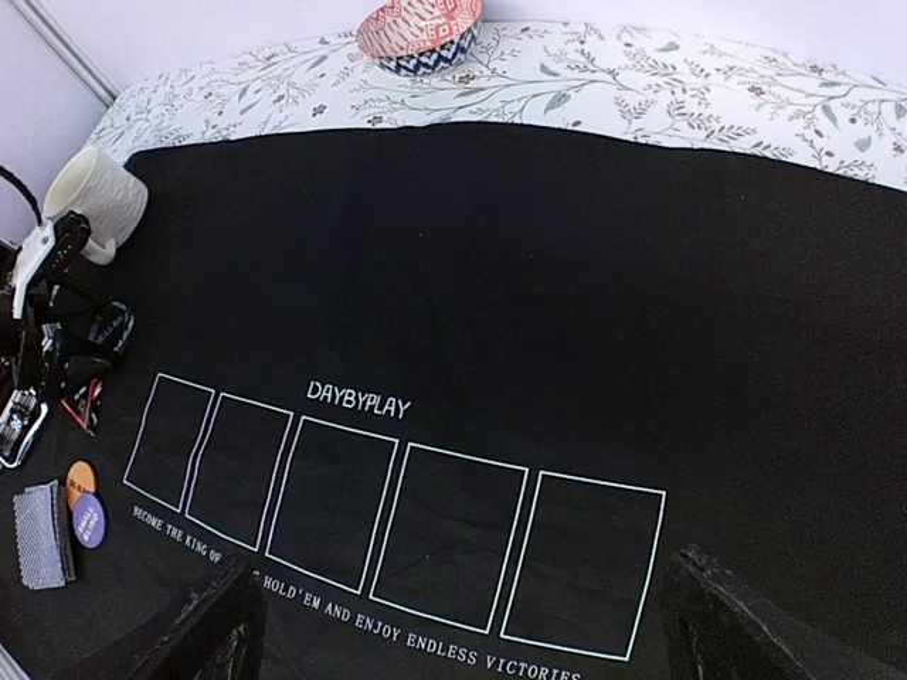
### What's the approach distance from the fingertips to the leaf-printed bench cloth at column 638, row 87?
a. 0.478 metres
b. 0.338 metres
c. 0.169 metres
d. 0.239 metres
b.

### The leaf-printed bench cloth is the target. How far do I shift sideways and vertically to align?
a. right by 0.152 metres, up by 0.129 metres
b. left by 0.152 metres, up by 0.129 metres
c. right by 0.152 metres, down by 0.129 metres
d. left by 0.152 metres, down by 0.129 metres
a.

